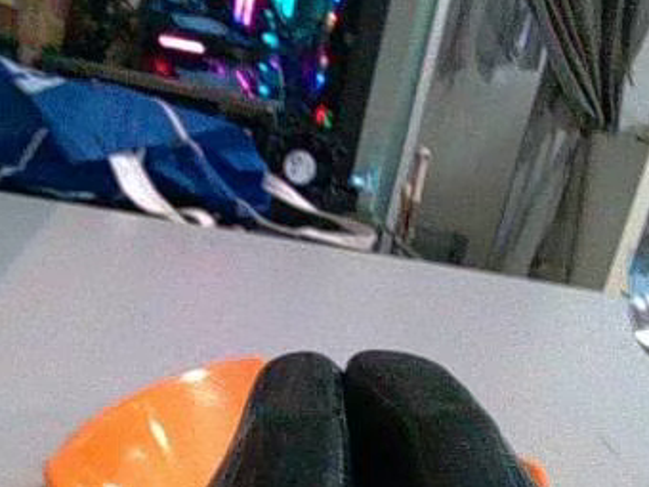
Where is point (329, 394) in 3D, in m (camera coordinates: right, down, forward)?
(0.001, 0.017, 0.087)

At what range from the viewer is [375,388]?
0.279 ft

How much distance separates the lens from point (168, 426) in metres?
0.310

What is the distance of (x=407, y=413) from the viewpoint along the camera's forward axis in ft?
0.254

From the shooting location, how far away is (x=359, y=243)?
921 millimetres

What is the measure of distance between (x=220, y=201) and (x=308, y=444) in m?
0.861

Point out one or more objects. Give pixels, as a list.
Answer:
- lit-up computer case (258, 18)

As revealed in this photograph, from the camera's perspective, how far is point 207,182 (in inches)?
36.53

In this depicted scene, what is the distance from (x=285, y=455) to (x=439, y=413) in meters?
0.016

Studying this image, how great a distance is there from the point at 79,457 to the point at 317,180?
864 millimetres

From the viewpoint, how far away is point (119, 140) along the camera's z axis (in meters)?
0.886

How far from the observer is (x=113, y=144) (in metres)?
0.881

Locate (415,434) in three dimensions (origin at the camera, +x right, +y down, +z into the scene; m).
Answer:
(0.009, 0.018, 0.074)

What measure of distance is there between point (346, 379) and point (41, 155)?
0.844 m

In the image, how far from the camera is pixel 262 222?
920 millimetres
